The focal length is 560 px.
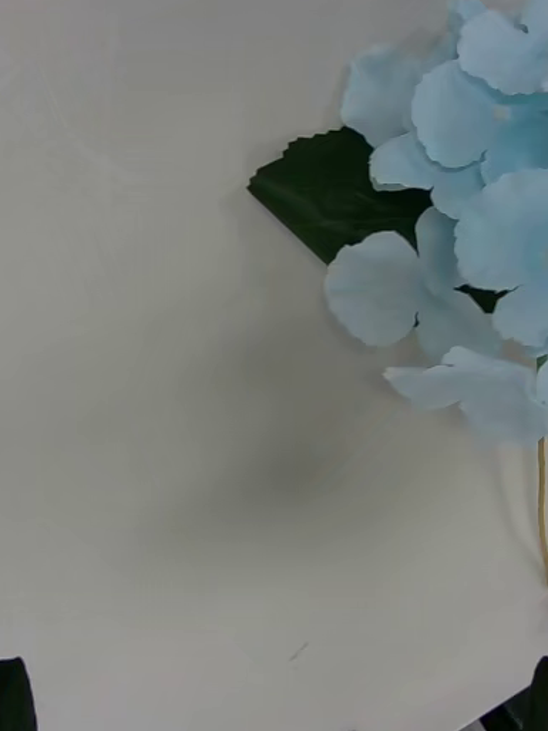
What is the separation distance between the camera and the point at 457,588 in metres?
0.31

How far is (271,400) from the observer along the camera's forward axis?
23.9 cm

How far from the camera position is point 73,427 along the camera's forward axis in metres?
0.22

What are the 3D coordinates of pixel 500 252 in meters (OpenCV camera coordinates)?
(0.060, -0.030, 0.149)

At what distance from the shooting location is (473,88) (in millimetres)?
168

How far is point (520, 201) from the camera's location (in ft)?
0.48

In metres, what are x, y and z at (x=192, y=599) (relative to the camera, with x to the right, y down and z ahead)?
(-0.039, 0.112, 0.260)

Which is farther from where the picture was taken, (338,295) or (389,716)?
(389,716)

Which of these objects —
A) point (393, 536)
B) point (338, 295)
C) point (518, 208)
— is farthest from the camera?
point (393, 536)

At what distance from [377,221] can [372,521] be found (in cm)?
15.3

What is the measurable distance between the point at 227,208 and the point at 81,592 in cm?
17.5

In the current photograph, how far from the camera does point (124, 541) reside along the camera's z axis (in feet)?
0.79

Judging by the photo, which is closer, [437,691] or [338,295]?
[338,295]

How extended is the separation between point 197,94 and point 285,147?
0.116 feet

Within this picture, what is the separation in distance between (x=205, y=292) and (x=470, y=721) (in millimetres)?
346

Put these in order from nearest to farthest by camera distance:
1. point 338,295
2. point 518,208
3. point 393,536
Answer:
point 518,208 → point 338,295 → point 393,536

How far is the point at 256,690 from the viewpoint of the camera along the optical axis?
0.958ft

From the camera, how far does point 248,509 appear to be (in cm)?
25.3

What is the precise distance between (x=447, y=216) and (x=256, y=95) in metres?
0.08

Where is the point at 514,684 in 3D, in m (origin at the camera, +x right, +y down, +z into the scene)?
(0.164, 0.218, 0.362)

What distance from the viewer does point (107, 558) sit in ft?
0.79

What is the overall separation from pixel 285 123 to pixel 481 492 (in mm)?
208

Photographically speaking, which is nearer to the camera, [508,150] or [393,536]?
[508,150]
